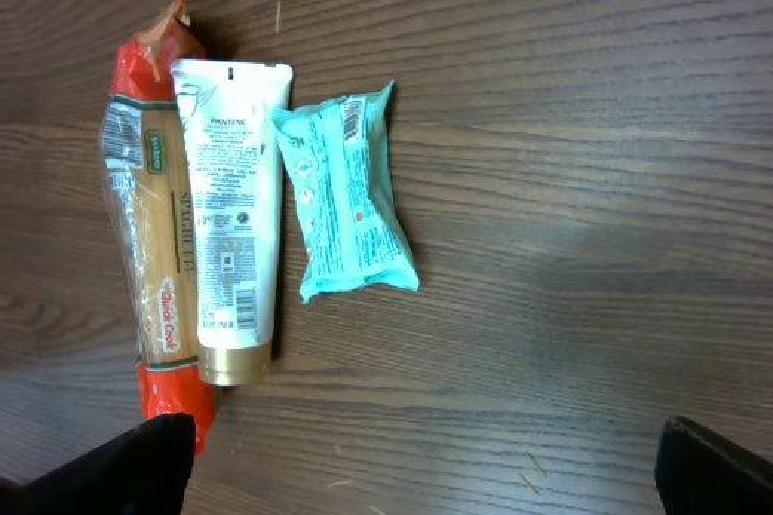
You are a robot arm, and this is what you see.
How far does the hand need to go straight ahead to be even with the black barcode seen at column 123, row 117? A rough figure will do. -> 24 cm.
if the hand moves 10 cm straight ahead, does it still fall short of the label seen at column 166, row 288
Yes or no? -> Yes.
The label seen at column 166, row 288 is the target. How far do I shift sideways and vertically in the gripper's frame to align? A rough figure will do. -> Left 17 cm / down 8 cm.
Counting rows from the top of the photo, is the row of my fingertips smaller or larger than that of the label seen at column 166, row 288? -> Larger.
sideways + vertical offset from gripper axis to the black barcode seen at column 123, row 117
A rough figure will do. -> Left 19 cm / up 3 cm.
